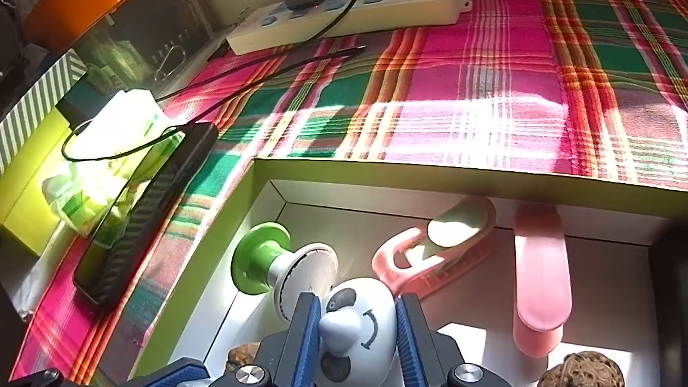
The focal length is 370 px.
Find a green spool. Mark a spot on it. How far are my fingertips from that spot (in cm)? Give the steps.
Where the fingertips would meet: pixel (356, 312), depth ≈ 12.9 cm
Green spool: pixel (268, 238), depth ≈ 14.7 cm
Forward = object depth - fingertip depth = 14.7 - 12.9 = 1.8 cm
Right of the fingertips ≈ -3.6 cm
Down from the fingertips ≈ -2.6 cm
Straight-line distance = √(forward² + right² + down²) = √(1.8² + (-3.6)² + (-2.6)²) = 4.8 cm
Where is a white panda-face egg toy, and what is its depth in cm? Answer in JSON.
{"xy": [357, 324], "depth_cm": 11.2}
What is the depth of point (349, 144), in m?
0.206
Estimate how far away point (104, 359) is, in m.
0.175
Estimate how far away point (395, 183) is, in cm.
14.5
